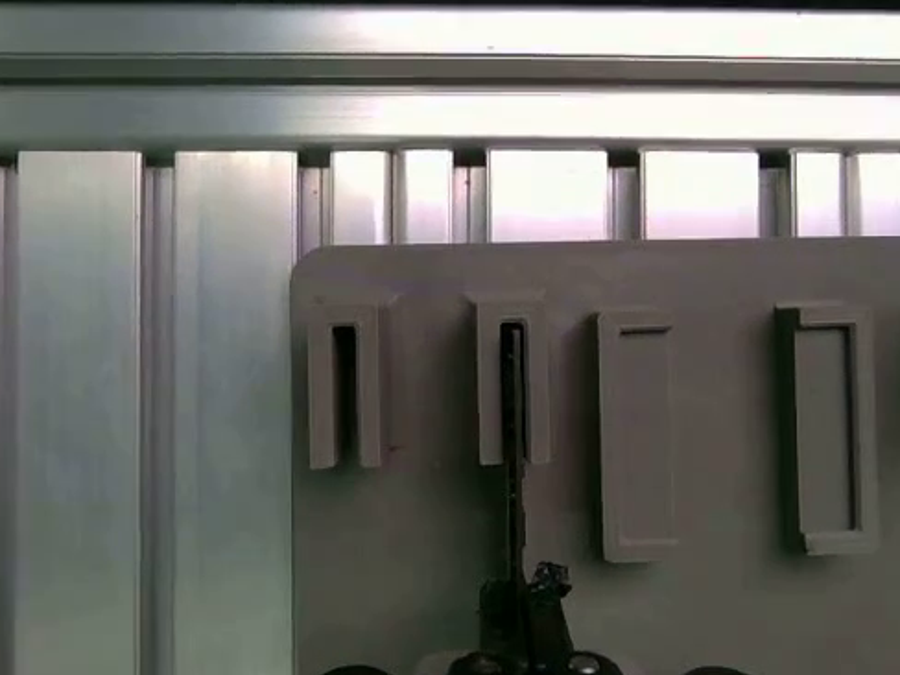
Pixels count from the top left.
Input: left or right: which way should the grey holder block @ (827, 340) move to be centred horizontally in the shot? Format: JSON
Output: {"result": "left"}
Input: In camera-relative terms, what left/right, up/down and forward/back movement carries the grey holder block @ (827, 340) to the position of the grey slotted holder plate @ (806, 570)? Use inches. A rough figure will do. Use signs: + is right and down and forward. Format: JSON
Output: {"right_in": 0, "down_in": 2, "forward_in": 0}
